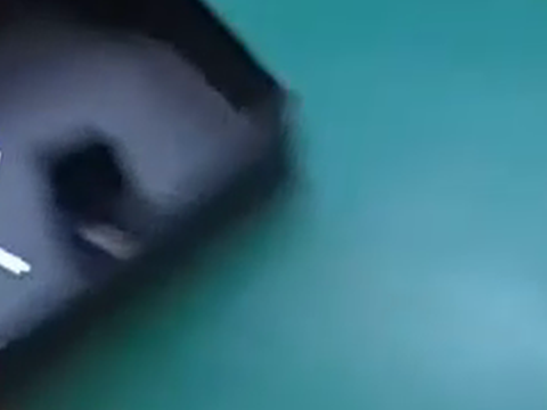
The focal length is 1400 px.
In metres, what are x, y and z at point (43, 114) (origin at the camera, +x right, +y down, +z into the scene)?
(-0.122, -0.048, 0.743)

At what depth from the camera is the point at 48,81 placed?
0.744 meters

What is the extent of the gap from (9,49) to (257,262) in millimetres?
175

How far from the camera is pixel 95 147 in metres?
0.719

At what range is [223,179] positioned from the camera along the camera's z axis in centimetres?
69.2

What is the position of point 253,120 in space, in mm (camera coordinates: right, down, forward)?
(-10, -42, 695)

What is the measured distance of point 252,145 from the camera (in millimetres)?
692

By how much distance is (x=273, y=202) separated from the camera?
723mm

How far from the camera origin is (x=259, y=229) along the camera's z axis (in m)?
0.731

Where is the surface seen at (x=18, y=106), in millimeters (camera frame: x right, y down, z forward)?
(-136, -53, 748)

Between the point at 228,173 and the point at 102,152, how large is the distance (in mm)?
71

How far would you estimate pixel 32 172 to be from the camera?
74.1 centimetres

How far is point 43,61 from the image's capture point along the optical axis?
745 mm

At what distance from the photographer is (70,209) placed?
0.727m
